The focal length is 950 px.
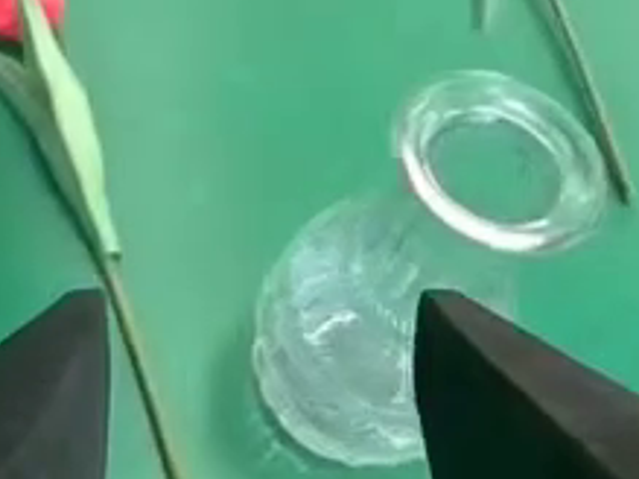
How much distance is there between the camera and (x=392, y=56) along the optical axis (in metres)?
0.417

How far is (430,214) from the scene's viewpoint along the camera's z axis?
212 mm

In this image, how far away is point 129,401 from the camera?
0.997 feet

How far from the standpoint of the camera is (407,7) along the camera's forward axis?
17.16 inches

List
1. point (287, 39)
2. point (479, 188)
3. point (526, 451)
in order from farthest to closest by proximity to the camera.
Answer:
point (287, 39), point (479, 188), point (526, 451)

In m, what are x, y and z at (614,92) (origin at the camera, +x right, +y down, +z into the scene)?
(0.128, -0.066, 0.438)

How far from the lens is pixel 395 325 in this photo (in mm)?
252

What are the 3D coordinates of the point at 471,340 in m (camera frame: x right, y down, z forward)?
(0.014, 0.009, 0.094)

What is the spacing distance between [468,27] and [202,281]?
0.615 ft

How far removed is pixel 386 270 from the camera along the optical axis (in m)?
0.242

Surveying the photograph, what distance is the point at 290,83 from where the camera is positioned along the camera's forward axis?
1.290 feet

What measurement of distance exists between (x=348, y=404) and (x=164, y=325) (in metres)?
0.076

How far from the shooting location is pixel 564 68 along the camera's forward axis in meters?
0.439

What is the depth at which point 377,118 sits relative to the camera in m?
0.396

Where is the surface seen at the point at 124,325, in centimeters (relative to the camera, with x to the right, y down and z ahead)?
(-6.6, 2.9, 31.6)

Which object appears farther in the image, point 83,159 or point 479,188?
point 83,159

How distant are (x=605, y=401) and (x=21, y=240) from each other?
27.3 centimetres

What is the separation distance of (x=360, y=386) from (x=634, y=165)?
0.203 m

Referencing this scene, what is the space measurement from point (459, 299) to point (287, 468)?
0.212 meters

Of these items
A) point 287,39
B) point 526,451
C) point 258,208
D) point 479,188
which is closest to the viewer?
point 526,451

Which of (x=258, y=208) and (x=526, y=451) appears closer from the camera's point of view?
(x=526, y=451)

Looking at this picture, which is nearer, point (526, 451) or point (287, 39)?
point (526, 451)

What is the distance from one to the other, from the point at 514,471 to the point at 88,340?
0.040 meters
